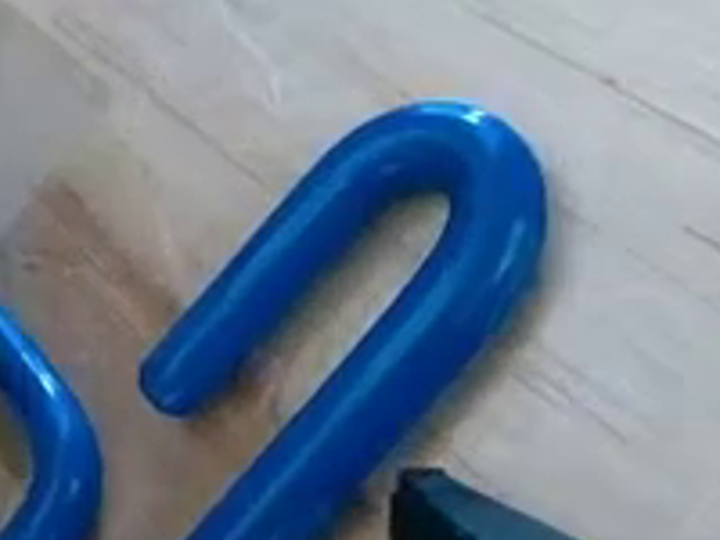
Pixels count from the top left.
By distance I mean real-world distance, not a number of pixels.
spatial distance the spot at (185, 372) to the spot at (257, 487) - 1.3 centimetres.
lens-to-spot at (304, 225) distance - 10.4 centimetres.
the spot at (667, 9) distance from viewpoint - 10.3 centimetres.
